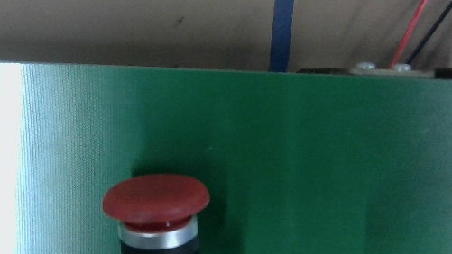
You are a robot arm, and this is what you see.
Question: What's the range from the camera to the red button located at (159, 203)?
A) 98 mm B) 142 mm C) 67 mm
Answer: B

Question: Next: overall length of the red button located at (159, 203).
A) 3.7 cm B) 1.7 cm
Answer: A

